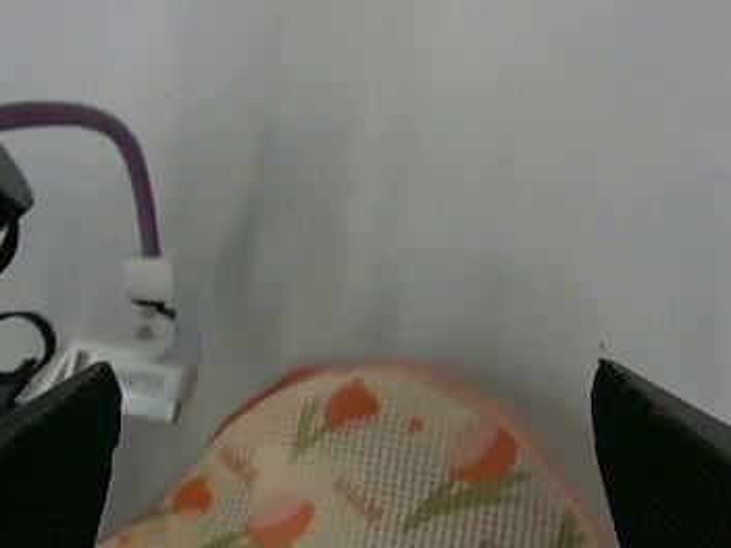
Operator: Give me the range from the camera to pixel (590, 186).
(a) 14.3 in (b) 6.4 in (c) 9.6 in (d) 21.4 in
Robot: a
Operator: Pick the nearer of pixel (19, 84) and pixel (721, 267).
(a) pixel (19, 84) (b) pixel (721, 267)
Robot: b
Operator: At what distance from the camera does pixel (692, 521) appear?
(a) 1.9 in (b) 4.1 in
Robot: b
